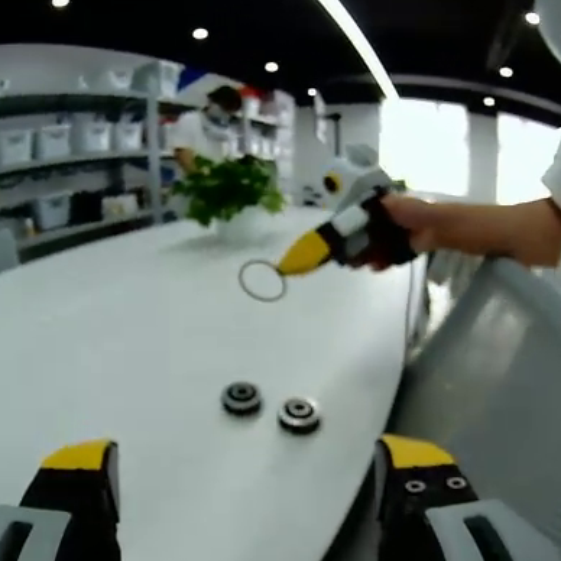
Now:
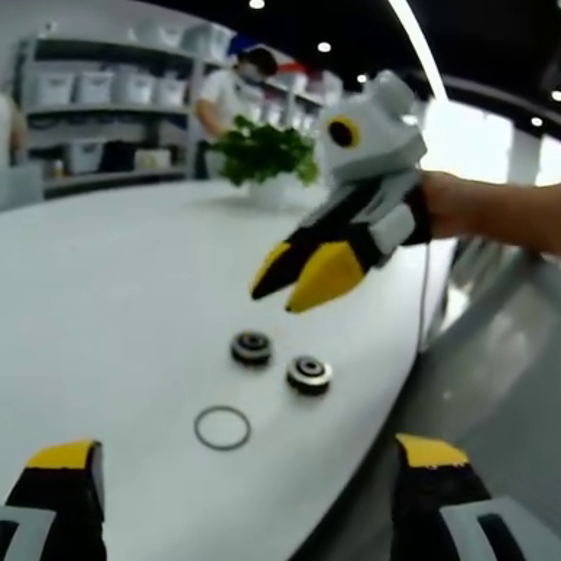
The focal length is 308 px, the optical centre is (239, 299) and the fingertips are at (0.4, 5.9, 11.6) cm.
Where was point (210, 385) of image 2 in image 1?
[207, 435]
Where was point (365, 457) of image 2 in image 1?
[363, 480]
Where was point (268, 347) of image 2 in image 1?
[256, 396]
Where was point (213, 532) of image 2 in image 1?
out of view
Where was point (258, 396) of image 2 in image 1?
[253, 443]
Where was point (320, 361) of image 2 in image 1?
[307, 401]
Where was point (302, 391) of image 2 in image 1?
[294, 432]
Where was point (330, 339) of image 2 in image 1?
[315, 374]
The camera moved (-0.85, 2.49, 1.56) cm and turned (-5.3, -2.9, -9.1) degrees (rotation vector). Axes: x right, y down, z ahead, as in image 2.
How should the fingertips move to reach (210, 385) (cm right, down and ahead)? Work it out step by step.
Match in image 1: (207, 435)
Lens distortion: too large to triangulate
Estimated depth ≈ 27.1 cm
Right of the camera ≈ -2.6 cm
Down from the camera ≈ 7.8 cm
Offset = (right, down, depth) - fingertips = (-2.6, 7.8, 27.1) - (0.4, 5.9, 11.6) = (-3.0, 1.9, 15.5) cm
Between the fingers? no
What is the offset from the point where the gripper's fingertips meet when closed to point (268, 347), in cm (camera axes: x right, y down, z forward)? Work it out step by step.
Match in image 1: (256, 396)
Lens distortion: too large to triangulate
Estimated depth ≈ 29.9 cm
Right of the camera = (x - centre x) * depth / focal length = (268 - 239) * 29.9 / 308 = 2.8 cm
Down from the camera = (y - centre y) * depth / focal length = (347 - 299) * 29.9 / 308 = 4.7 cm
Offset = (right, down, depth) - fingertips = (2.8, 4.7, 29.9) - (0.4, 5.9, 11.6) = (2.4, -1.2, 18.3) cm
Between the fingers? no
